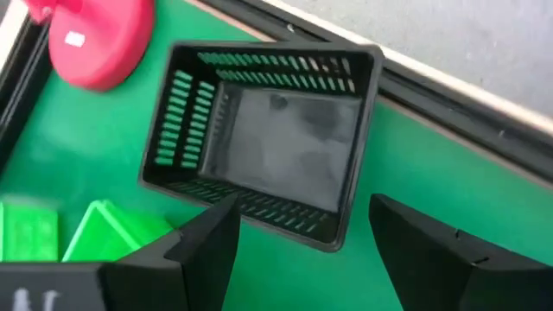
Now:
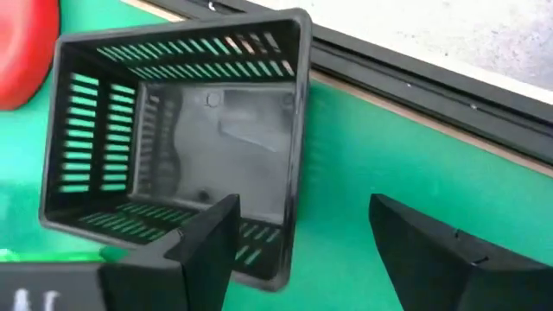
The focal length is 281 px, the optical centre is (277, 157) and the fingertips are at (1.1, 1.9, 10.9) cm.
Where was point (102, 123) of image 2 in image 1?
[189, 111]
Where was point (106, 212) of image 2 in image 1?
[185, 183]
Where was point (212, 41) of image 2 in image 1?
[298, 59]
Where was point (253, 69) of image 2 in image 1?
[322, 83]
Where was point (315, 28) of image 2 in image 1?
[384, 60]
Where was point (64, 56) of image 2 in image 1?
[174, 56]
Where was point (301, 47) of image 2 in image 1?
[373, 73]
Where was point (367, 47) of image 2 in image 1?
[421, 78]
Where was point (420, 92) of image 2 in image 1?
[459, 116]
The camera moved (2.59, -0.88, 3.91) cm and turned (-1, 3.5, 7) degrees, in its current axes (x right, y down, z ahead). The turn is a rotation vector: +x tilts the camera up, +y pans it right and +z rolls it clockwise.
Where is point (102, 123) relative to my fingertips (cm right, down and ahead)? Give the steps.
Match in image 1: (189, 111)
Lens distortion: small
Without the rotation = (189, 111) rotated by (1, -3.5, -7) degrees = (164, 117)
Parallax in x = 164 - 102 = 62 px
Pixels from centre = 164 - 277 = -113 px
Depth = (focal length · move right - pixels from centre · move ahead) / parallax = (281 · 2.59 - (-113) · 3.91) / 62 = (727.79 - (-441.83)) / 62 = 1169.62 / 62 = 18.9 cm
Right of the camera = (x - centre x) · depth / focal length = (102 - 277) · 18.9 / 281 = -11.8 cm
Down from the camera = (y - centre y) · depth / focal length = (123 - 157) · 18.9 / 281 = -2.3 cm
Offset = (right, down, depth) - fingertips = (-11.8, -2.3, 18.9) - (1.1, 1.9, 10.9) = (-12.9, -4.2, 8.0) cm
Between the fingers? no
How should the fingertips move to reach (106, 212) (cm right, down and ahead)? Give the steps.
Match in image 1: (185, 183)
Lens distortion: small
Without the rotation = (185, 183) rotated by (1, -3.5, -7) degrees = (169, 191)
Parallax in x = 169 - 106 = 63 px
Pixels from centre = 169 - 277 = -108 px
Depth = (focal length · move right - pixels from centre · move ahead) / parallax = (281 · 2.59 - (-108) · 3.91) / 63 = (727.79 - (-422.28)) / 63 = 1150.07 / 63 = 18.3 cm
Right of the camera = (x - centre x) · depth / focal length = (106 - 277) · 18.3 / 281 = -11.1 cm
Down from the camera = (y - centre y) · depth / focal length = (212 - 157) · 18.3 / 281 = 3.6 cm
Offset = (right, down, depth) - fingertips = (-11.1, 3.6, 18.3) - (1.1, 1.9, 10.9) = (-12.2, 1.7, 7.4) cm
Between the fingers? no
